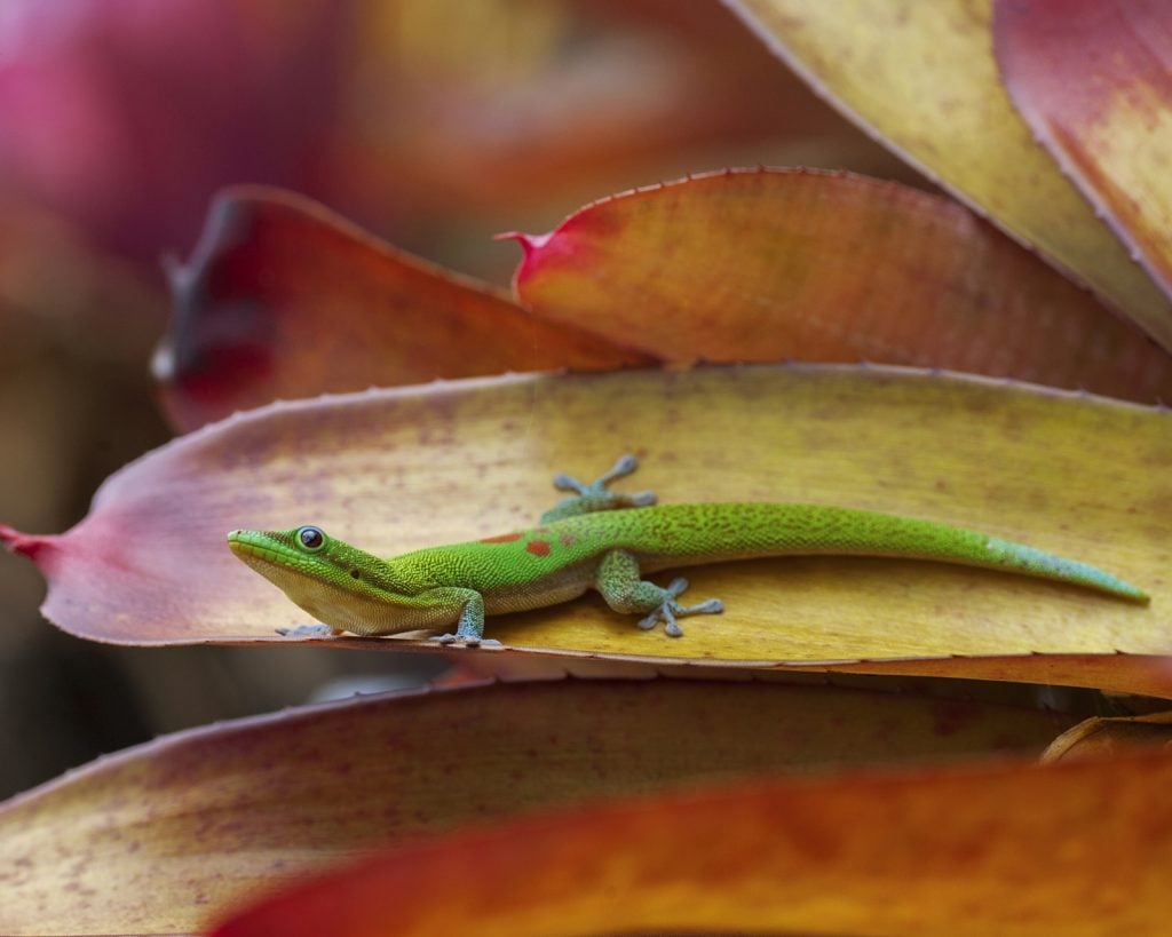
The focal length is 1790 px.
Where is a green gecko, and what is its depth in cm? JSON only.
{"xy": [607, 561], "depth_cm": 23.0}
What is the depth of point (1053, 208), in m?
0.200
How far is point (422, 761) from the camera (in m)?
0.184
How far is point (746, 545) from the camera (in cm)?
21.1
